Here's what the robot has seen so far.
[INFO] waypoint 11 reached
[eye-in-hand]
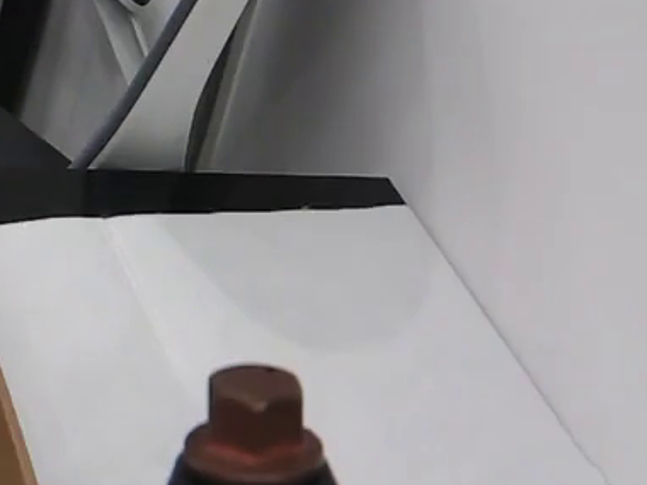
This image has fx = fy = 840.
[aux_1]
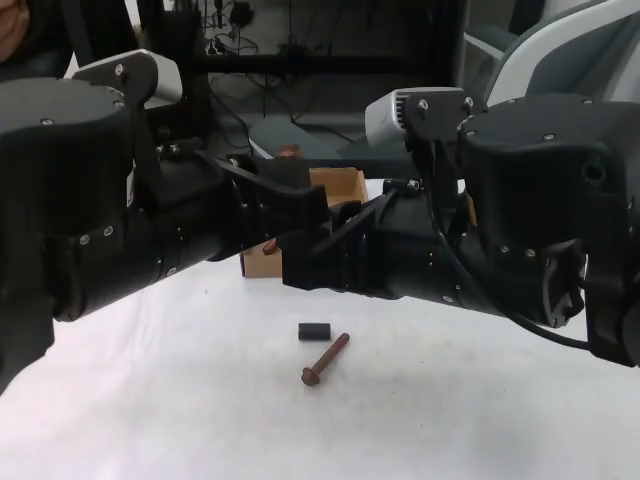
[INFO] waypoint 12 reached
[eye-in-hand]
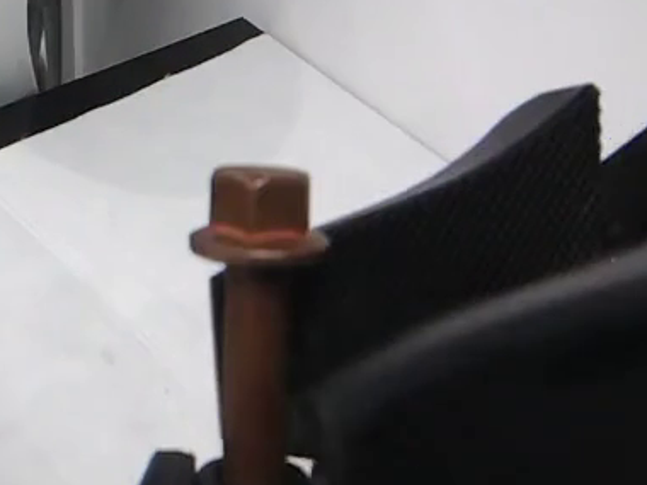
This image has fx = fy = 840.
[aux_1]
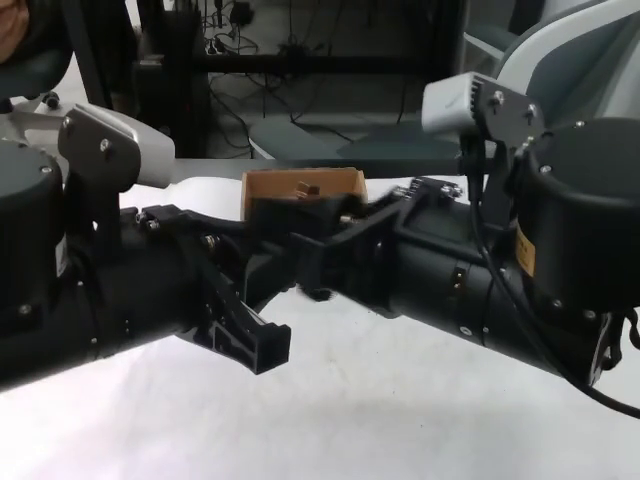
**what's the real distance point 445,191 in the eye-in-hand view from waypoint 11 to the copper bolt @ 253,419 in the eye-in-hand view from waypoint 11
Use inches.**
22 inches.

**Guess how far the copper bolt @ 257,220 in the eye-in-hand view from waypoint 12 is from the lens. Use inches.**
3 inches.

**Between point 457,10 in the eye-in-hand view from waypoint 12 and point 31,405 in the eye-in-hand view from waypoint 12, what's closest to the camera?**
Point 31,405 in the eye-in-hand view from waypoint 12.

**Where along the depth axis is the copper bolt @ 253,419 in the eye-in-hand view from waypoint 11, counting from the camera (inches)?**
4 inches.

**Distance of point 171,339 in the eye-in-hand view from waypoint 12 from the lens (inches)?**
17 inches.

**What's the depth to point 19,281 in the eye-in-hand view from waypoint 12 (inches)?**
18 inches.

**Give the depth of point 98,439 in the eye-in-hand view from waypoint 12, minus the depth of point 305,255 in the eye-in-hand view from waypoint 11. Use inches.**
-7 inches.

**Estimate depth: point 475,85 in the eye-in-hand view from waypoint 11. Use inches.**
24 inches.

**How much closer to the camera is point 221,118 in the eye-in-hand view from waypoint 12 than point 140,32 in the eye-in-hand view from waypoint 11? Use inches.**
5 inches.

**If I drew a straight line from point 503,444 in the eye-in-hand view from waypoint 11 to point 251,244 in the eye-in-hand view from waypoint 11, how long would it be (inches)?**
8 inches.

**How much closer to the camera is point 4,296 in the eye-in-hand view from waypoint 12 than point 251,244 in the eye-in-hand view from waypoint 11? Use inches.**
4 inches.

